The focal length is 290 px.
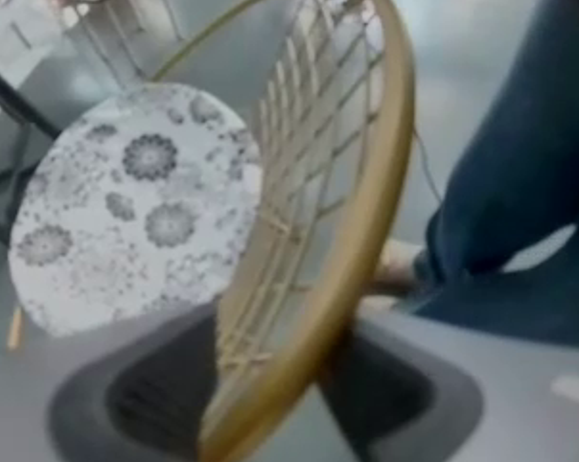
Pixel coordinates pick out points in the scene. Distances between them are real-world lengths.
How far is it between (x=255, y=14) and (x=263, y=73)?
0.497 meters

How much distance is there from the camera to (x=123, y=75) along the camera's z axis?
110.0 cm

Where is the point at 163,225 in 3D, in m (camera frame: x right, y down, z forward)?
(-0.160, -0.003, 0.352)

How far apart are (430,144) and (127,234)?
96.5 centimetres

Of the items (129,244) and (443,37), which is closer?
(129,244)

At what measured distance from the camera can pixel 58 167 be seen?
1.223 feet

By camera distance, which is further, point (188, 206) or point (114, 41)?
point (114, 41)

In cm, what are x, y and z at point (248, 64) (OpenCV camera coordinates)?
(-17.0, -71.0, 108.3)

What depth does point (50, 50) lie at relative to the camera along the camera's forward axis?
1219 millimetres

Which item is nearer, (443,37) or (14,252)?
(14,252)

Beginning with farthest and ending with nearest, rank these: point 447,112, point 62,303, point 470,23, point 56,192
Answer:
point 470,23, point 447,112, point 56,192, point 62,303

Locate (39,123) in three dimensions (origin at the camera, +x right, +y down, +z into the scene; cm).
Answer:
(-83.8, -32.1, 71.1)

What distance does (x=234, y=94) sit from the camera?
3.361 ft

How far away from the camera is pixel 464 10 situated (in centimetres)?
122.0

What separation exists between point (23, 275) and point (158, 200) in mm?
220

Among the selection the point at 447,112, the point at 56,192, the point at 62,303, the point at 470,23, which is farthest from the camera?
the point at 470,23

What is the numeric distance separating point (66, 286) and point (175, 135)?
0.255 meters

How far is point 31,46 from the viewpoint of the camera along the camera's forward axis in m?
1.433

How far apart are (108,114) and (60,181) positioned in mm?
136

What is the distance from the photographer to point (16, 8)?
0.949 m

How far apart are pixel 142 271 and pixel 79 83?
1403mm

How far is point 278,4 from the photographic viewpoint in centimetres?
124.1

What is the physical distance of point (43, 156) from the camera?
0.895m
